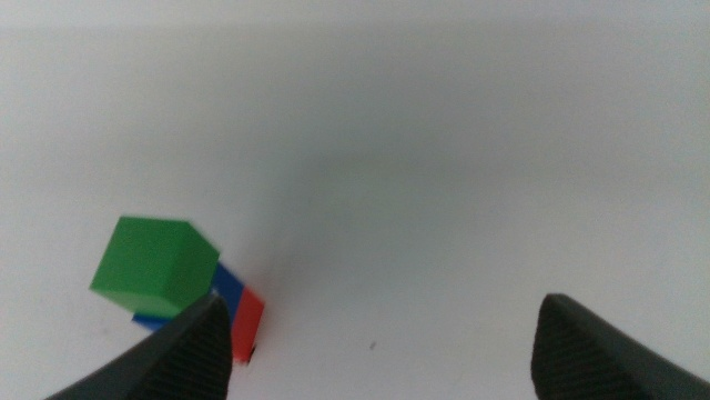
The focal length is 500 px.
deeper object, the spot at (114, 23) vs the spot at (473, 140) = spot at (114, 23)
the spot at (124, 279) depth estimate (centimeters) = 30
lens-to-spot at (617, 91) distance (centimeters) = 51
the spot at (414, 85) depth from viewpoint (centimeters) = 57
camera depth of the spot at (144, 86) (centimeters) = 61
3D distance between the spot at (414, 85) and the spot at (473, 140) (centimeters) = 10
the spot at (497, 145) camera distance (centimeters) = 51
